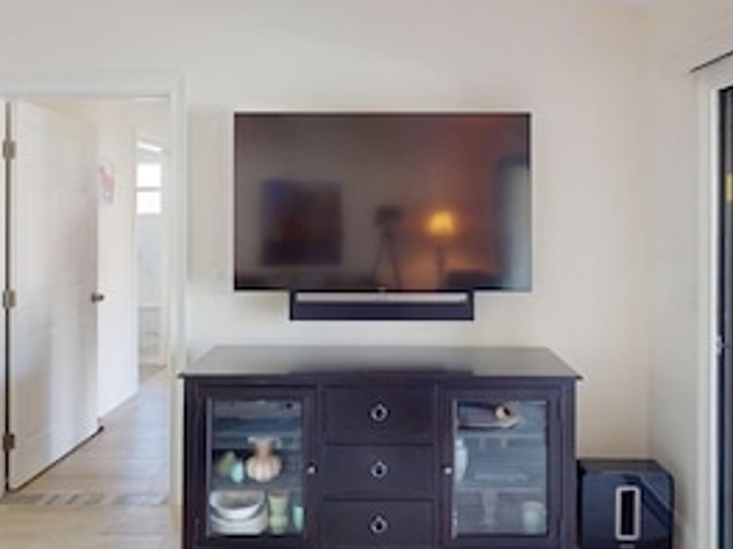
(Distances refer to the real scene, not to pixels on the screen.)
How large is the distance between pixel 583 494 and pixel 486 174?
4.65 ft

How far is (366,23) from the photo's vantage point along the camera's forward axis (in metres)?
3.46

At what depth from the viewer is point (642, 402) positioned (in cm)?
348

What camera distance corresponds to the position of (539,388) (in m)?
2.95

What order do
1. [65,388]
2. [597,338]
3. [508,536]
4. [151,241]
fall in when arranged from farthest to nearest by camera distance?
[151,241] > [65,388] > [597,338] > [508,536]

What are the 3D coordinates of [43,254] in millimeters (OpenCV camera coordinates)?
(-1742, -106, 4138)

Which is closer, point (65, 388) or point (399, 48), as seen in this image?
point (399, 48)

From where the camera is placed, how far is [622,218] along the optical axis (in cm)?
345

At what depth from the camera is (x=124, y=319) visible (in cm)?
566

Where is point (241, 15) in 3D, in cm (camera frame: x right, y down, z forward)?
(-58, -121, 352)

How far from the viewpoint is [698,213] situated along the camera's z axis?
2.93 metres

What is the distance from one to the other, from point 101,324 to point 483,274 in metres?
3.06

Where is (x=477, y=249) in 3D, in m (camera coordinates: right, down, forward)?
(0.49, -0.11, 3.27)

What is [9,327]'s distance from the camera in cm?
387

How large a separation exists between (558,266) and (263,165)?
1425mm

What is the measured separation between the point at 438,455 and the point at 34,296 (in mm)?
2409

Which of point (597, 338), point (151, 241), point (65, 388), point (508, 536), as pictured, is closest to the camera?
point (508, 536)

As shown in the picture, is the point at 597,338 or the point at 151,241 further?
the point at 151,241

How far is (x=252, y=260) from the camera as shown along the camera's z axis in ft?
10.9

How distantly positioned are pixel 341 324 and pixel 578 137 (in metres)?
1.40

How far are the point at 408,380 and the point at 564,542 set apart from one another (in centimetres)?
88

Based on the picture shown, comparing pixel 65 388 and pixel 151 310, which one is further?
pixel 151 310

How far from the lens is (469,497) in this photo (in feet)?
9.88
